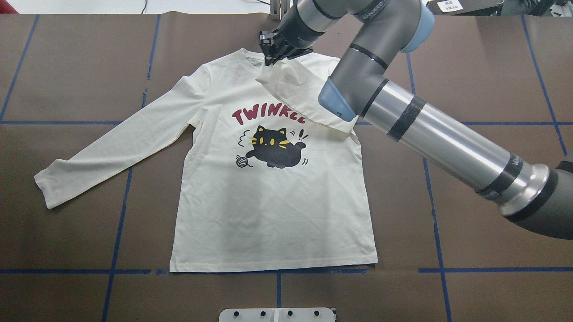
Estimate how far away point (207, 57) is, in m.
0.979
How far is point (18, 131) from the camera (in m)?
0.873
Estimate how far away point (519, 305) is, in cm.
73.6
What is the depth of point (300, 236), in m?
0.785
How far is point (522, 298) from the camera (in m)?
0.742
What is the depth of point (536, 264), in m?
0.769
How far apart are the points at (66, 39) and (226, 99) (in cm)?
56.5
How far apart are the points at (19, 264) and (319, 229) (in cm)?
72.9
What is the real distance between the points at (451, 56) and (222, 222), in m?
0.855
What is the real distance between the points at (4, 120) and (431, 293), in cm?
123.2
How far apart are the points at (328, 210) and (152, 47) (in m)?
0.738
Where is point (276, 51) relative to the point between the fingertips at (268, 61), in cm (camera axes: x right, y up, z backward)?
2.2, -0.1, 6.9
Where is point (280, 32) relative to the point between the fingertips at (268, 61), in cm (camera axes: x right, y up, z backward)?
3.1, 1.5, 12.6
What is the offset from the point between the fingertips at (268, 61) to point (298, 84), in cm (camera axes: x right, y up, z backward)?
7.2, -2.2, -12.0
